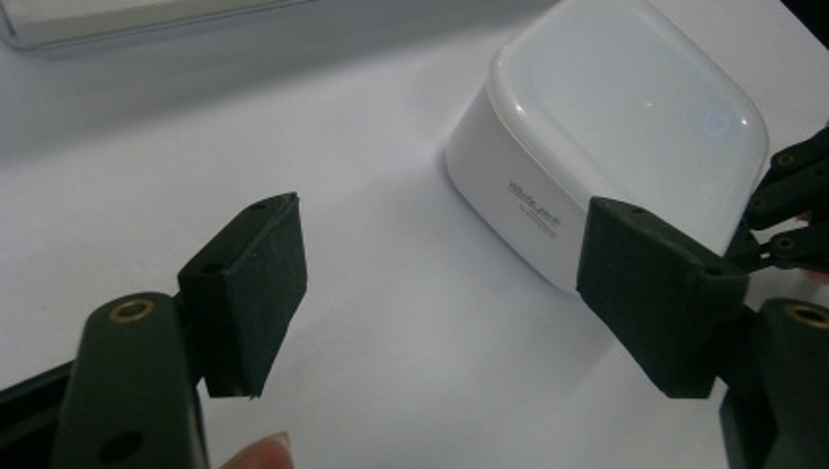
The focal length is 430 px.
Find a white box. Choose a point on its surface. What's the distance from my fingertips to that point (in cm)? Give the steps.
Where the fingertips would meet: at (433, 216), depth ≈ 10.8 cm
White box: at (609, 114), depth ≈ 16.5 cm
Ahead = object depth − fingertip depth = 16.5 − 10.8 = 5.7 cm
Right of the fingertips ≈ 7.1 cm
Down from the fingertips ≈ -4.3 cm
Straight-line distance = √(ahead² + right² + down²) = √(5.7² + 7.1² + (-4.3)²) = 10.1 cm
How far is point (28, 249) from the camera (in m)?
0.140
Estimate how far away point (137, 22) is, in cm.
17.6
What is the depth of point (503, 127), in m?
0.156
